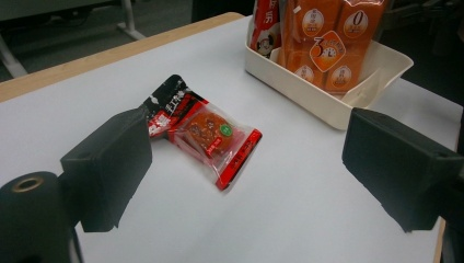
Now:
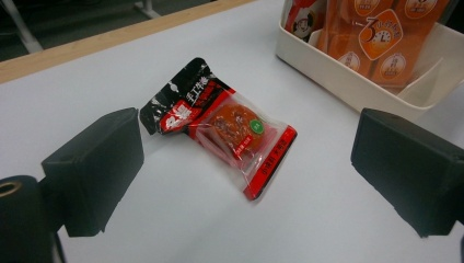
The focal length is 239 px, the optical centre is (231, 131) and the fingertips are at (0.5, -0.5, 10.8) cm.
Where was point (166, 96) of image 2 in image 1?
[148, 108]
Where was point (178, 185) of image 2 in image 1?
[160, 181]
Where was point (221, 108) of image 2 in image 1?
[196, 116]
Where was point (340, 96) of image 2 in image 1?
[299, 103]
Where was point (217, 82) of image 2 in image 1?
[192, 95]
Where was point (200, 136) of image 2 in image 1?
[178, 140]
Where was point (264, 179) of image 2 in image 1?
[233, 173]
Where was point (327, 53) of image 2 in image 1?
[286, 67]
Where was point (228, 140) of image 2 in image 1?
[201, 142]
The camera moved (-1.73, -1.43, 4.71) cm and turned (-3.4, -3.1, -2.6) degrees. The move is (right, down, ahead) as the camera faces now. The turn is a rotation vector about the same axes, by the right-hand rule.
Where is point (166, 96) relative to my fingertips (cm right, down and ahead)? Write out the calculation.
Same point in image 1: (148, 108)
Lens distortion: small
Corrected for the turn = (148, 108) rotated by (3.4, 3.1, 2.6) degrees = (163, 91)
Parallax in y = 91 − 96 = -5 px, too small to triangulate
Depth by eye ≈ 25.2 cm
Right of the camera = (x − centre x) × depth / focal length = (166 − 231) × 25.2 / 239 = -6.9 cm
Down from the camera = (y − centre y) × depth / focal length = (96 − 131) × 25.2 / 239 = -3.7 cm
Offset = (right, down, depth) − fingertips = (-6.9, -3.7, 25.2) − (0.5, -0.5, 10.8) = (-7.4, -3.2, 14.4) cm
If I closed now, would that point be between the fingertips? no
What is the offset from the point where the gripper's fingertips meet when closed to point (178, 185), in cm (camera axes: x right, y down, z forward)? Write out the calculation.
Same point in image 1: (160, 181)
Lens distortion: small
Corrected for the turn = (160, 181) rotated by (3.4, 3.1, 2.6) degrees = (173, 163)
Parallax in y = 163 − 185 = -22 px
Pixels from centre = 163 − 131 = 32 px
Depth = (focal length × move down − pixels from centre × move ahead) / parallax = (239 × (-1.43) − 32 × 4.71) / (-22) = (-341.77 − 150.72) / (-22) = -492.49 / (-22) = 22.4 cm
Right of the camera = (x − centre x) × depth / focal length = (178 − 231) × 22.4 / 239 = -5.0 cm
Down from the camera = (y − centre y) × depth / focal length = (185 − 131) × 22.4 / 239 = 5.1 cm
Offset = (right, down, depth) − fingertips = (-5.0, 5.1, 22.4) − (0.5, -0.5, 10.8) = (-5.5, 5.6, 11.6) cm
If I closed now, would that point be between the fingertips? no
